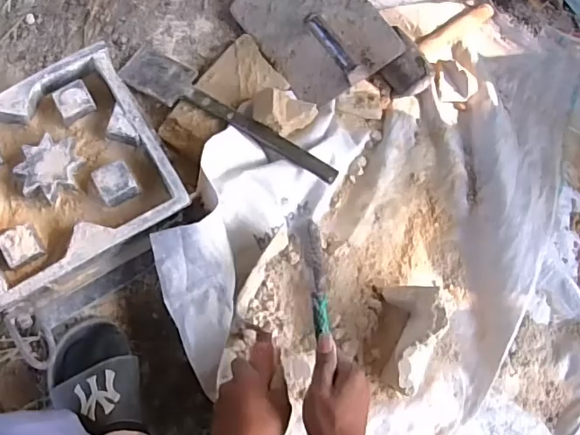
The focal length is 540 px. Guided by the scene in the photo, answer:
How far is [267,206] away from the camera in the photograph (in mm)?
679

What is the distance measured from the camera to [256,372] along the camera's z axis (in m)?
0.569

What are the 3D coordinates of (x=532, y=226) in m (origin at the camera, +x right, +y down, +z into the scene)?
(0.359, -0.003, 0.742)

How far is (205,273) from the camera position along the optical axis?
58.4cm

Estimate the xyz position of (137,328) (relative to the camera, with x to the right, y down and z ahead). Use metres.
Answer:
(-0.189, 0.136, 0.643)

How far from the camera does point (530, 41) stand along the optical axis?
0.866 m

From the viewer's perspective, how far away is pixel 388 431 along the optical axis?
0.645m

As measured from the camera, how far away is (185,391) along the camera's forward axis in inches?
24.66

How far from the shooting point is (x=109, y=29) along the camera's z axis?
73.6cm

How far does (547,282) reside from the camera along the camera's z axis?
0.751 m

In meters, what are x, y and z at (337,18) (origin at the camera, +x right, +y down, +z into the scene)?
(0.075, -0.287, 0.734)

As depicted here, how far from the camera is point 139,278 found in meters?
0.650
